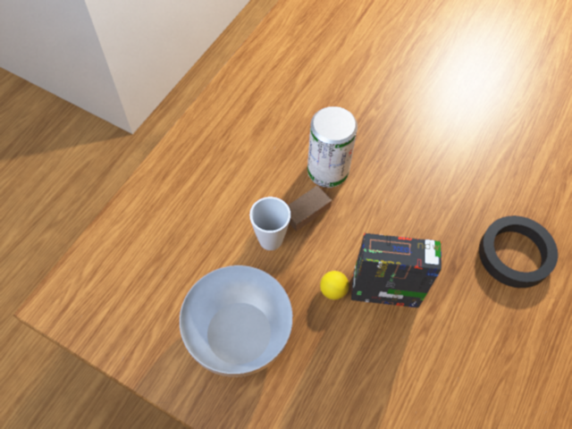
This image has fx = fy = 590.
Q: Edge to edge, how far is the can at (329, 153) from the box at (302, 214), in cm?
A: 1.1
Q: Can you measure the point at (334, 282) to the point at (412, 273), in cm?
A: 11.8
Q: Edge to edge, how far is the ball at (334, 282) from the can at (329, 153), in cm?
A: 14.9
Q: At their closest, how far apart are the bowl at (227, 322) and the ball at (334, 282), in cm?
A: 6.1
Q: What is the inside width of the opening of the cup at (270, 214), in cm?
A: 5.1
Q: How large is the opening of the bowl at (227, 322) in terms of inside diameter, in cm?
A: 13.9
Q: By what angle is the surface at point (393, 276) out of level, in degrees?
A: 90
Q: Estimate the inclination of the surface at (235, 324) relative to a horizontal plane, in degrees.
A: 0
